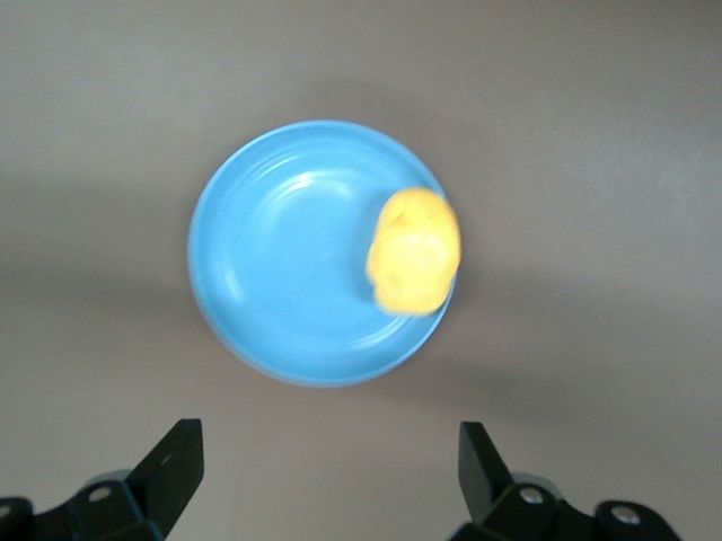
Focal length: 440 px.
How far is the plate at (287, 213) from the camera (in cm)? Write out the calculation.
True size ≈ 20.1 cm
Edges: (307, 122), (327, 385)
Size in pixels = sqrt((327 - 307)^2 + (385 - 122)^2) = 264 px
Depth = focal length * true size / size in pixels = 440 * 20.1 / 264 = 33.5 cm
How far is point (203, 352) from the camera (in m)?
0.365
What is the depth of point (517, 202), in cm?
34.0
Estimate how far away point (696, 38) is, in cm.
31.7
